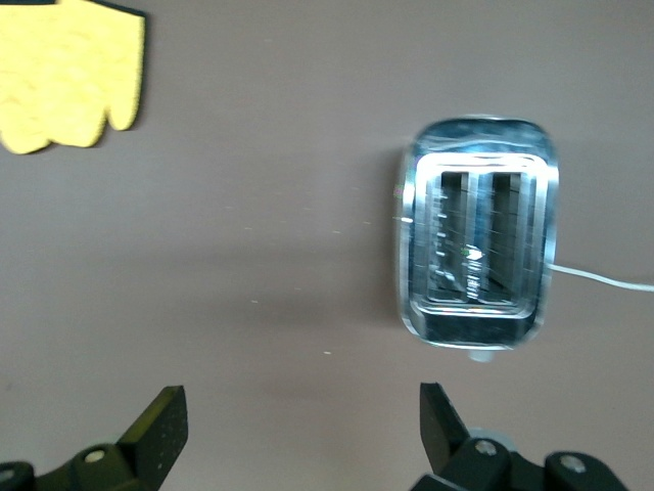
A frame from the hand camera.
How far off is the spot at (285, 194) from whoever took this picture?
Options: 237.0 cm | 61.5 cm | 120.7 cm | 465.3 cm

61.5 cm

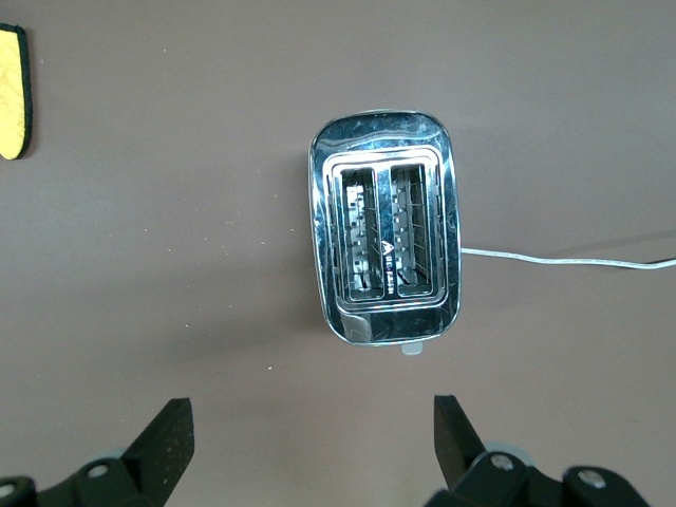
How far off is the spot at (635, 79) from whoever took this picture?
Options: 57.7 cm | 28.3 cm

57.7 cm

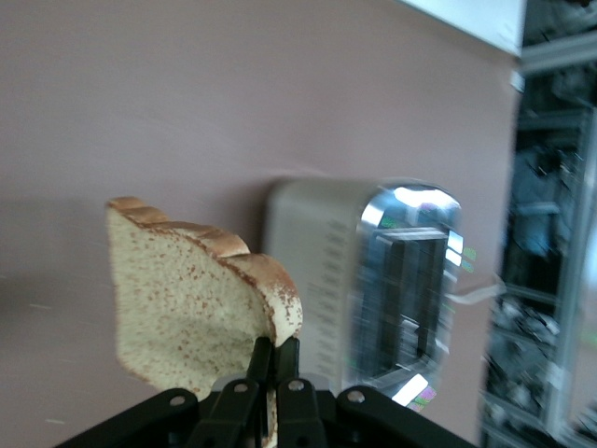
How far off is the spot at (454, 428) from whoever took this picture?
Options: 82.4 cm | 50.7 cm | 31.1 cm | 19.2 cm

82.4 cm

